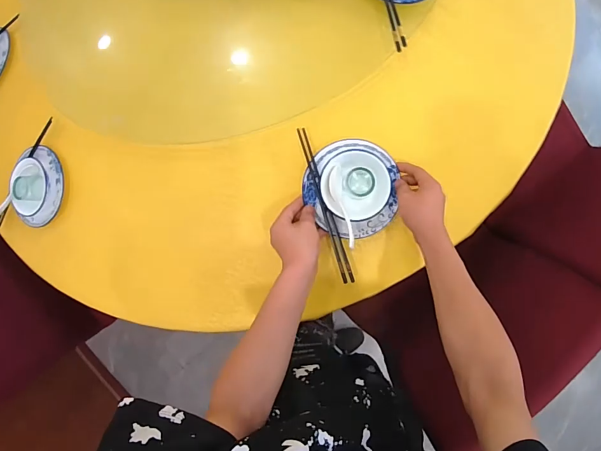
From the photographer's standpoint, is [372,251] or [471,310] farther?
[372,251]

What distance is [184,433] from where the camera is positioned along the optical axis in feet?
0.979

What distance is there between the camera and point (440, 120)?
0.632m

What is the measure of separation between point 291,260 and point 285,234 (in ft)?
0.145

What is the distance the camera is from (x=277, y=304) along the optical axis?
509mm

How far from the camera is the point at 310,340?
0.684 meters

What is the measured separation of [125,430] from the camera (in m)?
0.278

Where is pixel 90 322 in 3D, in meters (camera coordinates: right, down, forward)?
(-0.696, 0.300, 1.120)

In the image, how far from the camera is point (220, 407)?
0.431m

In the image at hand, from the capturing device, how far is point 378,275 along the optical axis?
668 millimetres

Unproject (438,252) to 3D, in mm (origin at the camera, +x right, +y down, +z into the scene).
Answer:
(187, 37, 512)

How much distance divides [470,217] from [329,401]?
402 mm

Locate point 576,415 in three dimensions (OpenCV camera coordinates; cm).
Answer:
(133.1, 95.5, 142.2)

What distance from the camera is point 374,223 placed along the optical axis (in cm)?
63.9

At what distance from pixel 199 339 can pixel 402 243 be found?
1.085 meters

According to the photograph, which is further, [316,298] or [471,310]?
[316,298]

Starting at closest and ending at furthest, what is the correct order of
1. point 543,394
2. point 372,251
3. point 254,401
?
point 254,401 < point 543,394 < point 372,251

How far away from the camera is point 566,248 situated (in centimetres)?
67.3

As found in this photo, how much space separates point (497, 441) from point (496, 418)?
0.090 ft

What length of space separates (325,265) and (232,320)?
0.192m

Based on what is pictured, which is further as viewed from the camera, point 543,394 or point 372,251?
point 372,251

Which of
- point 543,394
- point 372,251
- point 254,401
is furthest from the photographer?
point 372,251

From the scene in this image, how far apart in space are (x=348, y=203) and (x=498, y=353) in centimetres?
33.0
